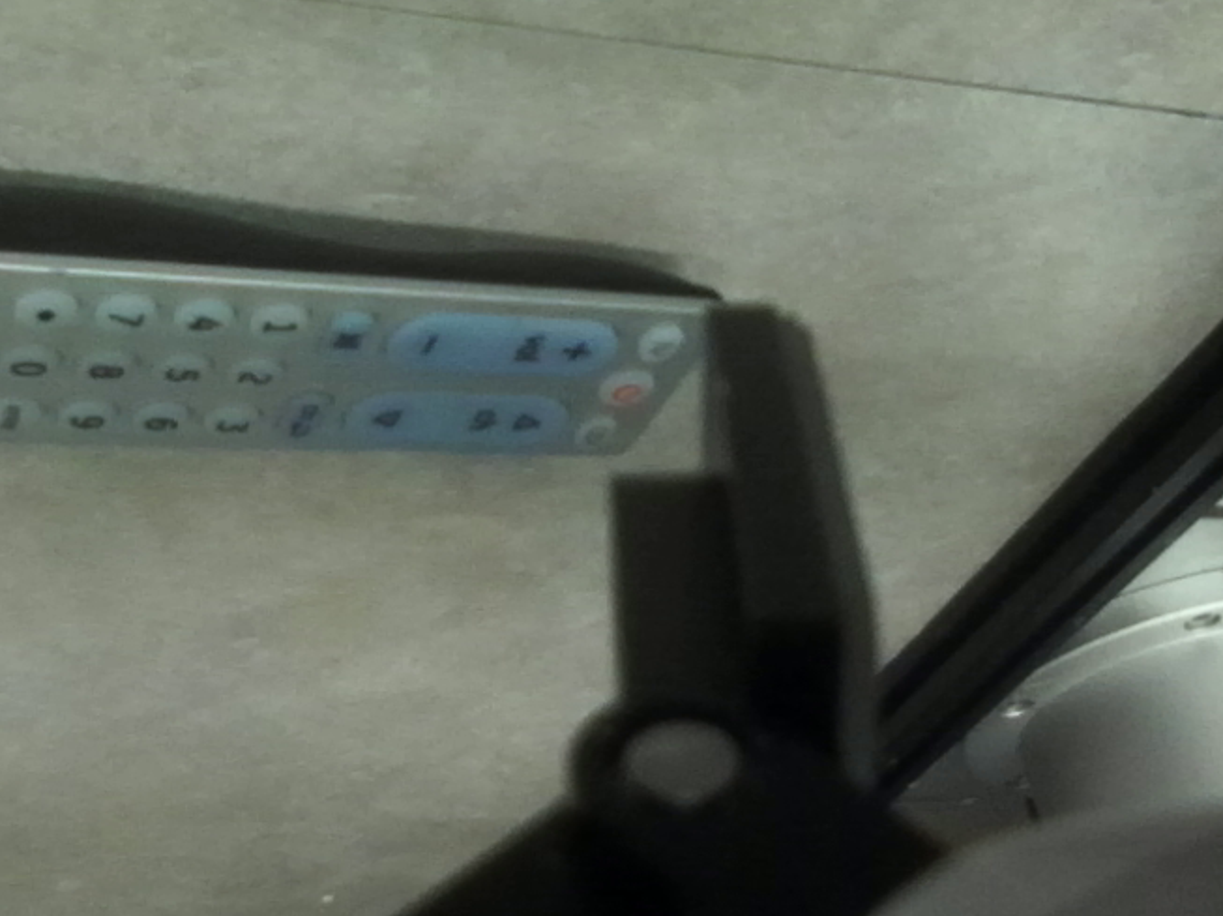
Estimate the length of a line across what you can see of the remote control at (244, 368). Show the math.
Real size ≈ 3.9 cm
Opposite edges: (242, 450), (249, 218)
Size in the image = √((249 − 242)² + (450 − 218)²) = 232 px
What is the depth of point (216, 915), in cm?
60.2
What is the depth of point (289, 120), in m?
0.317
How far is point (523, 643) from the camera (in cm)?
48.5
